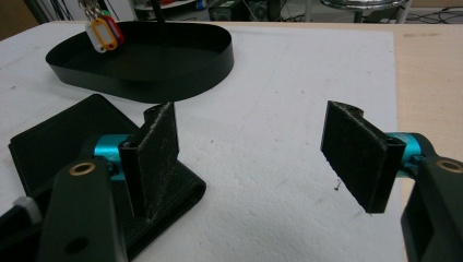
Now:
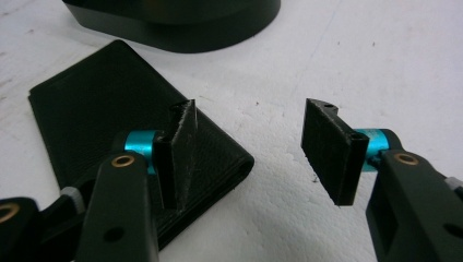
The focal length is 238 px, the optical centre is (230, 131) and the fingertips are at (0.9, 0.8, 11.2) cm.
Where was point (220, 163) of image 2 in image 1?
[177, 187]
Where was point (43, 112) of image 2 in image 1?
[22, 158]
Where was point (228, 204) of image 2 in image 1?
[185, 223]
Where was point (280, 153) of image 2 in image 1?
[228, 179]
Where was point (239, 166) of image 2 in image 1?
[192, 188]
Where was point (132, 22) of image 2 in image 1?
[109, 79]
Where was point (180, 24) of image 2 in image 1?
[150, 81]
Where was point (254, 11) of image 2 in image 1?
[213, 68]
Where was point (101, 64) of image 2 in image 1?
[80, 114]
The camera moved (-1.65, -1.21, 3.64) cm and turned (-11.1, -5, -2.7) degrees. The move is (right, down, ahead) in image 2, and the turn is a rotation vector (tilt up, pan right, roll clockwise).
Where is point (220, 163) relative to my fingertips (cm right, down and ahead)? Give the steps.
In image 1: (177, 187)
Lens distortion: small
With the camera's turn undone = (177, 187) rotated by (11.1, 5, 2.7) degrees = (198, 137)
Disparity in y = 137 - 163 = -26 px
Pixels from centre = 137 - 131 = 6 px
Depth = (focal length × move down - pixels from centre × move ahead) / disparity = (238 × (-1.21) - 6 × 3.64) / (-26) = (-287.98 - 21.84) / (-26) = -309.82 / (-26) = 11.9 cm
Right of the camera = (x - centre x) × depth / focal length = (220 - 230) × 11.9 / 238 = -0.5 cm
Down from the camera = (y - centre y) × depth / focal length = (163 - 131) × 11.9 / 238 = 1.6 cm
From the fingertips = (right, down, depth) - fingertips = (-0.5, 1.6, 11.9) - (0.9, 0.8, 11.2) = (-1.4, 0.8, 0.7) cm
If I closed now, would that point be between the fingertips? yes
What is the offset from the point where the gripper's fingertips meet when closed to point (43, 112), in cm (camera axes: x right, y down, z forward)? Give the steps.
In image 1: (22, 158)
Lens distortion: small
With the camera's turn undone = (22, 158) rotated by (11.1, 5, 2.7) degrees = (56, 103)
Disparity in x = 56 - 43 = 13 px
Pixels from centre = 56 - 230 = -174 px
Depth = (focal length × move right - pixels from centre × move ahead) / disparity = (238 × (-1.65) - (-174) × 3.64) / 13 = (-392.7 - (-633.36)) / 13 = 240.66 / 13 = 18.5 cm
Right of the camera ≈ -14.8 cm
Down from the camera ≈ -1.5 cm
From the fingertips = (right, down, depth) - fingertips = (-14.8, -1.5, 18.5) - (0.9, 0.8, 11.2) = (-15.7, -2.3, 7.3) cm
If I closed now, would that point be between the fingertips? no
